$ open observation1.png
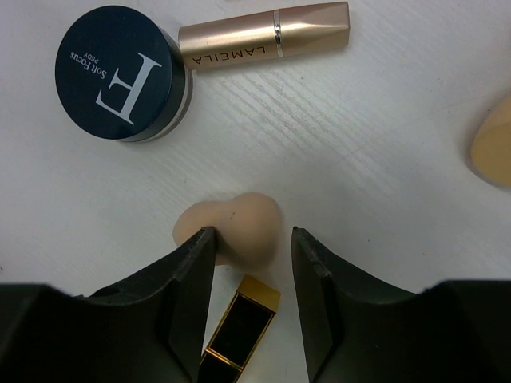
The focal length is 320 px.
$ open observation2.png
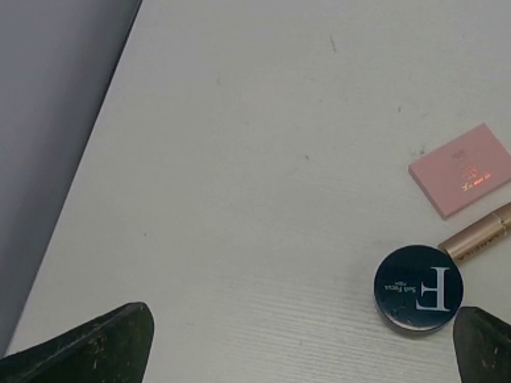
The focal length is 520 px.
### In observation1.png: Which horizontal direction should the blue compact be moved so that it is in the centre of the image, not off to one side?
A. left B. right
B. right

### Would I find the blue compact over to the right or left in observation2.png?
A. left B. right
B. right

